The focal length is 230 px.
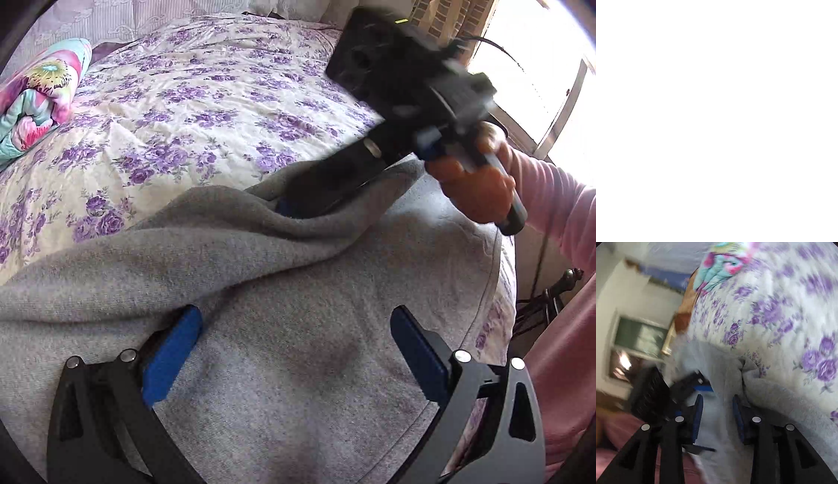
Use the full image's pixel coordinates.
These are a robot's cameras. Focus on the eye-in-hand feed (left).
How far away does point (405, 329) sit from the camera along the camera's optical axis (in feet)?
0.303

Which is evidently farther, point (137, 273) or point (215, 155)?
point (215, 155)

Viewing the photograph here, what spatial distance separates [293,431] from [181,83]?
0.429 meters

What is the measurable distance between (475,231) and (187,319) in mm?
280

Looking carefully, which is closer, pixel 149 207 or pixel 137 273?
pixel 137 273

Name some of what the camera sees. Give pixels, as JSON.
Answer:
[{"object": "rolled colourful quilt", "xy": [33, 100]}, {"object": "thick ridge", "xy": [231, 231]}, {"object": "window", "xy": [550, 104]}]

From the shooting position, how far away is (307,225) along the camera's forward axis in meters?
0.125

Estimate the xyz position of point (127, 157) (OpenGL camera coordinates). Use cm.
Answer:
(-14.7, 7.6, -15.0)

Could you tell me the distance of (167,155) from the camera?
16.7 centimetres

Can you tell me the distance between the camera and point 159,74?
289 mm

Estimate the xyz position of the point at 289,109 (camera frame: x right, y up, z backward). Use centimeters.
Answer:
(-0.9, 18.4, -27.1)

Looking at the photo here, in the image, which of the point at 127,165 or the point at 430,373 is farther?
the point at 127,165

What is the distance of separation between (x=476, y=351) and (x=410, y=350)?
0.122 m

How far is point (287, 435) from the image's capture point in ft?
0.253

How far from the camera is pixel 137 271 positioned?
0.271ft

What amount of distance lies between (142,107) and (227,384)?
31.6 centimetres

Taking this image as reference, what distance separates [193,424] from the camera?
0.069 meters

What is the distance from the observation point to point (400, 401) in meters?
0.096
